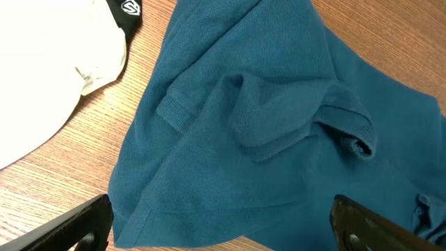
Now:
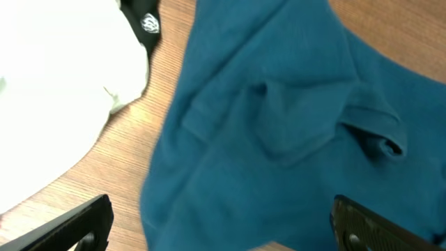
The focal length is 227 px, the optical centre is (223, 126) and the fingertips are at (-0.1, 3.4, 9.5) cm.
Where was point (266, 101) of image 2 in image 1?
[242, 93]
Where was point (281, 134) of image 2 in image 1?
[257, 128]
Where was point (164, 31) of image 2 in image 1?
[145, 15]
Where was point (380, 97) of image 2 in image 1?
[356, 98]
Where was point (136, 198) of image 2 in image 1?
[106, 187]
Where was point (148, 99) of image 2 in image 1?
[123, 83]
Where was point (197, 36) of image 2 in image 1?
[177, 23]
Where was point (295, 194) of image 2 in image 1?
[268, 189]
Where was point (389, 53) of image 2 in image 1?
[368, 57]
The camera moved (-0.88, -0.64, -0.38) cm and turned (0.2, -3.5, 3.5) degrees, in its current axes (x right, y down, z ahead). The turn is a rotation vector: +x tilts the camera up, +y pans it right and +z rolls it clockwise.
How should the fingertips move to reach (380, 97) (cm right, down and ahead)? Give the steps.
Match in image 1: (356, 98)
Lens distortion: small
Corrected for the turn = (356, 98) rotated by (-0.2, 3.5, -3.5) degrees = (373, 89)
Disparity in y = 89 − 97 = -8 px, too small to triangulate
Depth by eye ≈ 22.8 cm
Right of the camera ≈ 16.0 cm
Down from the camera ≈ -2.9 cm
From the fingertips = (right, down, depth) − fingertips = (16.0, -2.9, 22.8) − (-0.1, 3.4, 9.5) = (16.1, -6.3, 13.3) cm
Between the fingers? no
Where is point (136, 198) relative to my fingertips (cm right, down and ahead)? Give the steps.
Match in image 1: (106, 187)
Lens distortion: small
Corrected for the turn = (106, 187) rotated by (-0.2, 3.5, -3.5) degrees = (127, 193)
Disparity in x = 127 − 136 = -9 px, too small to triangulate
Depth by eye ≈ 20.9 cm
Right of the camera = (x − centre x) × depth / focal length = (136 − 223) × 20.9 / 227 = -8.0 cm
Down from the camera = (y − centre y) × depth / focal length = (198 − 126) × 20.9 / 227 = 6.6 cm
From the fingertips = (right, down, depth) − fingertips = (-8.0, 6.6, 20.9) − (-0.1, 3.4, 9.5) = (-7.9, 3.2, 11.4) cm
Between the fingers? no
